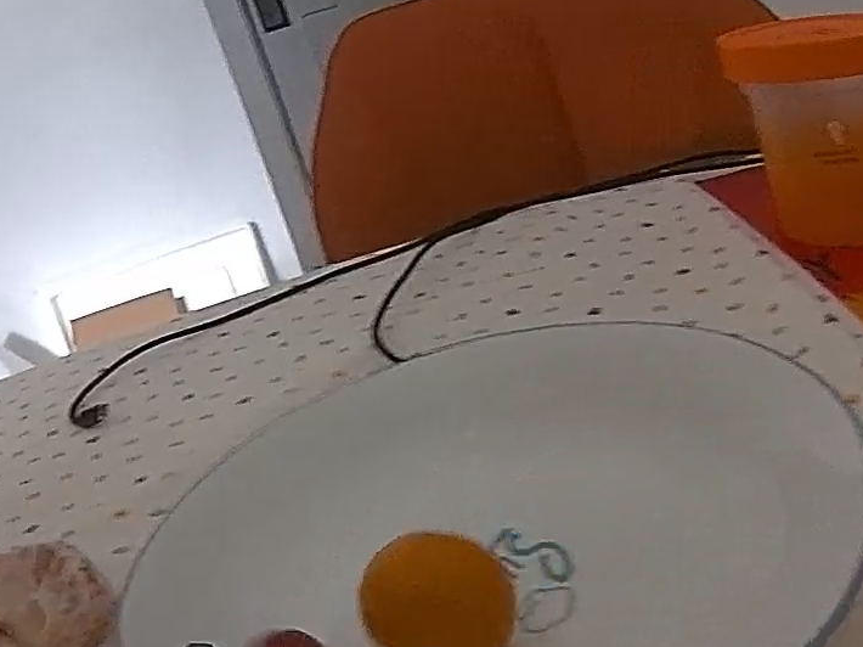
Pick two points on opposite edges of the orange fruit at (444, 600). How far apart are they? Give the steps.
Real size: about 4.0 cm
Edge pixels: (362, 577), (514, 620)
Apparent size = sqrt((514 - 362)^2 + (620 - 577)^2) = 158 px
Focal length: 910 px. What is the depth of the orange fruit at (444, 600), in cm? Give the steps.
Distance = focal length * real size / apparent size = 910 * 4.0 / 158 = 23.0 cm
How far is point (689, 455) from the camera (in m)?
0.26
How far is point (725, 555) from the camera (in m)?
0.22
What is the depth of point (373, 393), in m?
0.32
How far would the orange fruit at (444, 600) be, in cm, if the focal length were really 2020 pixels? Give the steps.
Distance = focal length * real size / apparent size = 2020 * 4.0 / 158 = 51.1 cm
